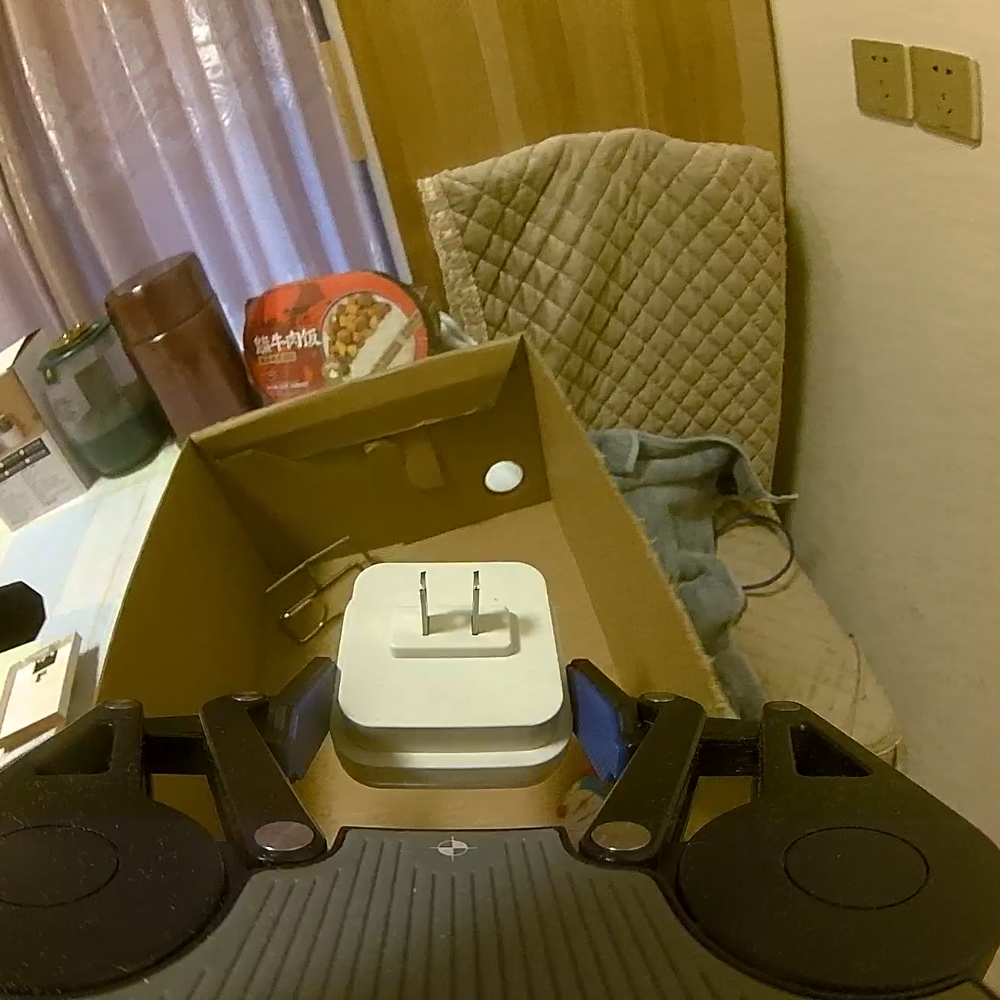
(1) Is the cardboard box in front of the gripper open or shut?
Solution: The cardboard box is open at the top.
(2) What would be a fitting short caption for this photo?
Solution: Gripper holding a plug adapter
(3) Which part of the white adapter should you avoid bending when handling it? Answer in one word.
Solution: Prongs
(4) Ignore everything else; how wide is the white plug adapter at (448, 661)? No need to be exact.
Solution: Around 5 cm
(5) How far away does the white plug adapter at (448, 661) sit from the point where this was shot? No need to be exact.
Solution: Around 12 cm
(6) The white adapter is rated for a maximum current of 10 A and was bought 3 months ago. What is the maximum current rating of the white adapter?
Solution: 10 A
